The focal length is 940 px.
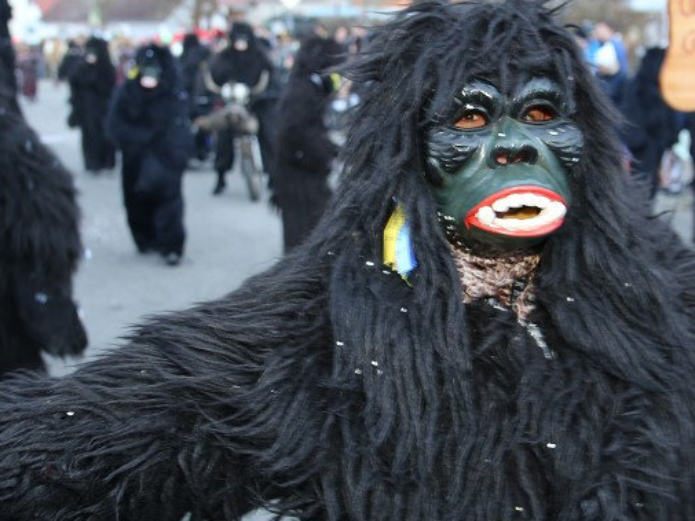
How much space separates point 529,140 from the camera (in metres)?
1.76

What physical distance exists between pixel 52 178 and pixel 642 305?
2.89m

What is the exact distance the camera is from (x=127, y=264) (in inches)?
360

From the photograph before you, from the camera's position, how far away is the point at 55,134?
21159 millimetres

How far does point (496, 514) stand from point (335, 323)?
472 mm

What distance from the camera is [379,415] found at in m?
1.76

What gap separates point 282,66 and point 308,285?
16.7m

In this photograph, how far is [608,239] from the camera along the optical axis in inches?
73.5

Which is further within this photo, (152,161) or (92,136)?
(92,136)

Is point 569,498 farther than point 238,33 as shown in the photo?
No

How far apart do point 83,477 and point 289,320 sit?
49cm

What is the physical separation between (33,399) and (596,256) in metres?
1.12

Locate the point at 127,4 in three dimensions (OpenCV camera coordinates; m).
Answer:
(-17.11, -20.00, 75.36)

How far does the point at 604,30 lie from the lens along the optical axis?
11756 mm

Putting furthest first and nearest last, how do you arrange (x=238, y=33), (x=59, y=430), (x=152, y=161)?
1. (x=238, y=33)
2. (x=152, y=161)
3. (x=59, y=430)

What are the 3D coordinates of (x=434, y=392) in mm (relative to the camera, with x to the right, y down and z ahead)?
(164, 248, 1758)

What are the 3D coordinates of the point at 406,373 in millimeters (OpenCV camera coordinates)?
(112, 212, 1761)

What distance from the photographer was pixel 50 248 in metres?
3.97

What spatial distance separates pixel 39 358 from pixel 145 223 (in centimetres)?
523

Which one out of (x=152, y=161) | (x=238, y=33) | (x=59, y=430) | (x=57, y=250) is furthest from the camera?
(x=238, y=33)

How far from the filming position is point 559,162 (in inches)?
71.1

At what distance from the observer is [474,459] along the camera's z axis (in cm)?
175

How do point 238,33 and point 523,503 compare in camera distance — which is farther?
point 238,33
